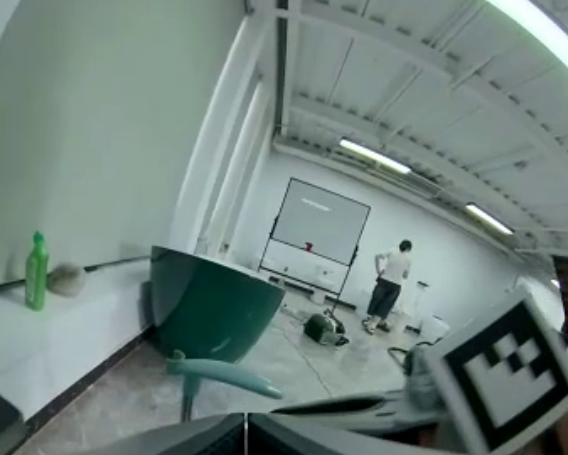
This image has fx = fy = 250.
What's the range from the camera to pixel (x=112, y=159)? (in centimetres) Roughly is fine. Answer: It's about 99 cm away.
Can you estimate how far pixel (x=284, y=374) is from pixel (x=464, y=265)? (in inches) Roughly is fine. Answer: ~189 in
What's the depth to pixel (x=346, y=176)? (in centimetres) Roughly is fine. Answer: Looks like 481 cm.
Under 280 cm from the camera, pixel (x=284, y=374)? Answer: Yes
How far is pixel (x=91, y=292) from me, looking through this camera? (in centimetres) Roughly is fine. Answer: Approximately 83 cm.
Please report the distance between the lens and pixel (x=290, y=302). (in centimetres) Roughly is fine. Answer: I'd estimate 388 cm.
